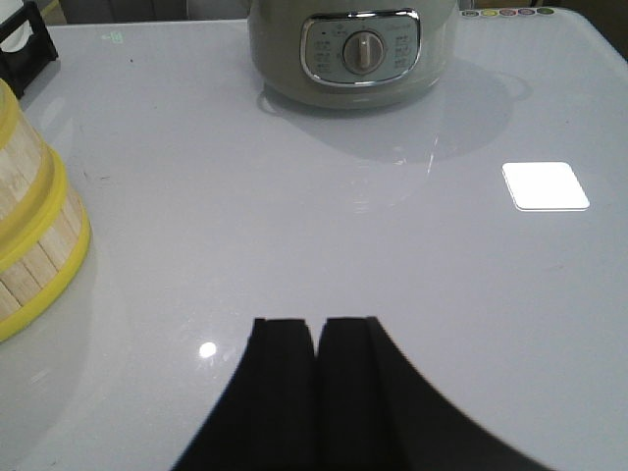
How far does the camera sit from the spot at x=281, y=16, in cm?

Roughly 49.7 cm.

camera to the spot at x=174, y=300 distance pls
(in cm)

Depth: 38.2 cm.

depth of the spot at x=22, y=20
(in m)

0.630 m, roughly.

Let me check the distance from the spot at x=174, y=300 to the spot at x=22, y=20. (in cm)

About 48.7 cm, straight-line.

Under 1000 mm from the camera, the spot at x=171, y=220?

yes

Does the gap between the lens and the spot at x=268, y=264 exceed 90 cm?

no

